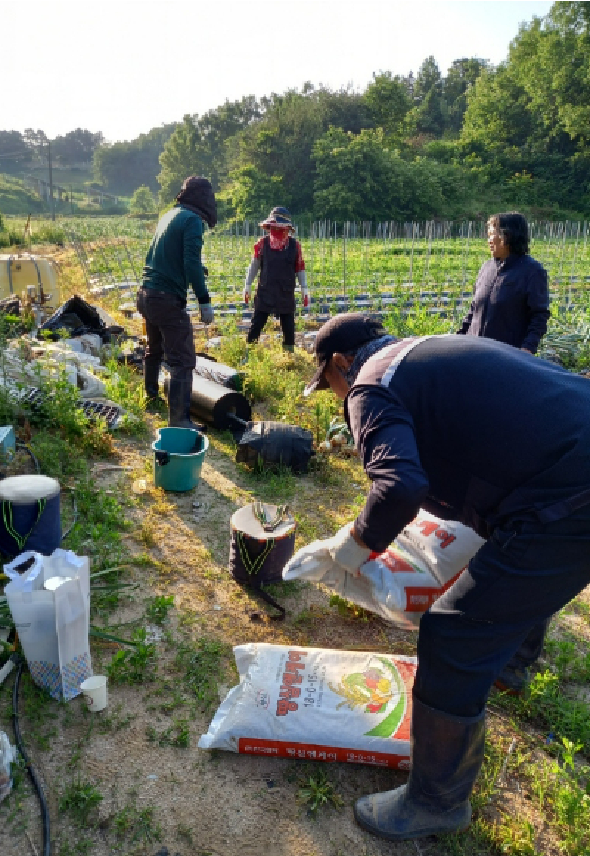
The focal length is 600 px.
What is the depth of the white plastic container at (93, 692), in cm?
222.9
